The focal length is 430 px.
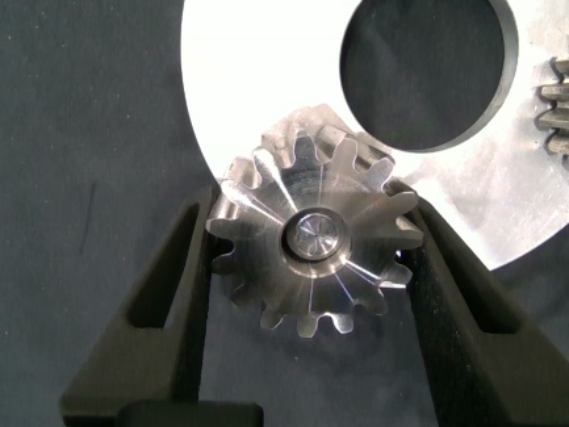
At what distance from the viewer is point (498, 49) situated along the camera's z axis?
12.8cm

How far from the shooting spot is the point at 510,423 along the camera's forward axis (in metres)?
0.064

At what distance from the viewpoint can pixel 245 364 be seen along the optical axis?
0.493 feet

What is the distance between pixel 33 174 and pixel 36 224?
0.052 feet

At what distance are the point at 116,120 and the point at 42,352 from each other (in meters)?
0.084

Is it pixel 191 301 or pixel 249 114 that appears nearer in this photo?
pixel 191 301

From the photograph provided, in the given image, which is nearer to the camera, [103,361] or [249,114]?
[103,361]

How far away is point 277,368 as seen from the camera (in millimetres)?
152

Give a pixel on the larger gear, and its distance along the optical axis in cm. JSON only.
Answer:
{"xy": [310, 247], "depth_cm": 10.2}

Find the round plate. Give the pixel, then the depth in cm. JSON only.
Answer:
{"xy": [243, 97], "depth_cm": 12.0}

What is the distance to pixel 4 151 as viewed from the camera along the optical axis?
0.407 feet

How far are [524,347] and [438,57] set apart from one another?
0.087 m

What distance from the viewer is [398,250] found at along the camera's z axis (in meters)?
0.101

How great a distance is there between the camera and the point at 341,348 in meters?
0.152

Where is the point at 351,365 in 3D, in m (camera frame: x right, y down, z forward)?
(0.024, 0.055, 0.154)

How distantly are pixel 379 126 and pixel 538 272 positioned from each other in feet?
0.255

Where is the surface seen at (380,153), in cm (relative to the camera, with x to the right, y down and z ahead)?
(2.3, -1.5, 10.6)

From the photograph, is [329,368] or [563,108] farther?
[329,368]

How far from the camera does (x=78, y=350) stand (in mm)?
143
